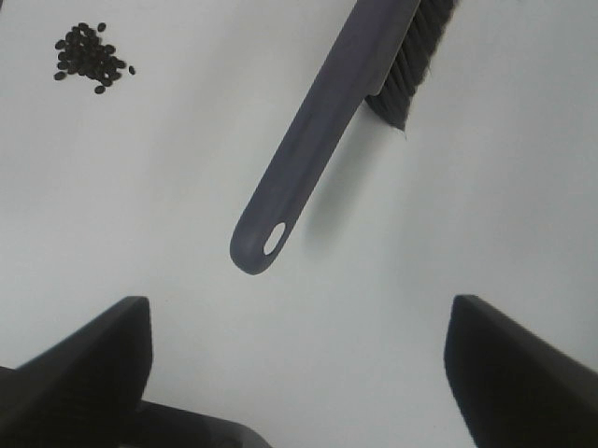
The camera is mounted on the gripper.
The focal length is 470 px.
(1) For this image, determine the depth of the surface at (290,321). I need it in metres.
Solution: 0.394 m
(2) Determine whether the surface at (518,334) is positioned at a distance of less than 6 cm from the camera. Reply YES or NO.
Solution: NO
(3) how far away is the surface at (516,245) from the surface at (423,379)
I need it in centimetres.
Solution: 12.9 cm
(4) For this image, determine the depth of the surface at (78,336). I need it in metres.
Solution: 0.094 m
